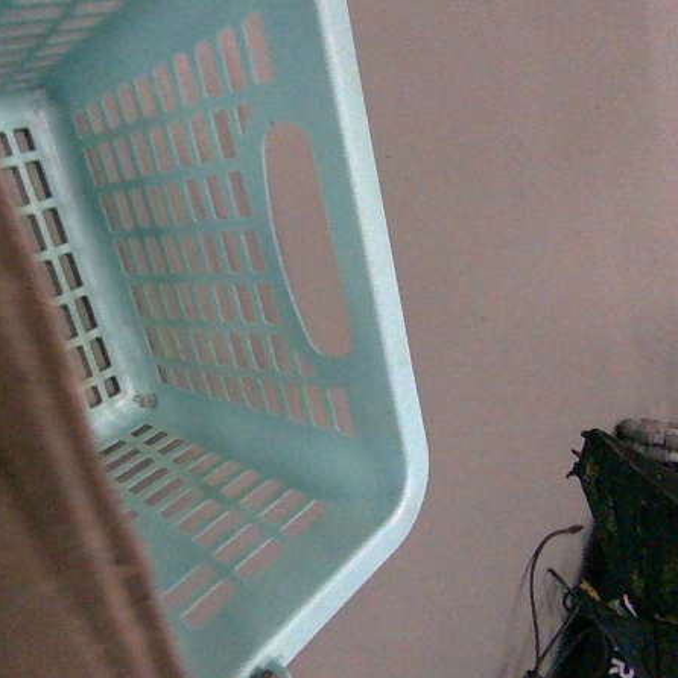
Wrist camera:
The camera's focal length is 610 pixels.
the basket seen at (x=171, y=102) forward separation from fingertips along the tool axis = 0.228 meters
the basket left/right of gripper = Left
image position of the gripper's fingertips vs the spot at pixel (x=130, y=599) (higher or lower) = Higher
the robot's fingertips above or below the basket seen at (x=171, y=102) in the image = Below
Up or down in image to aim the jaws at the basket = Up
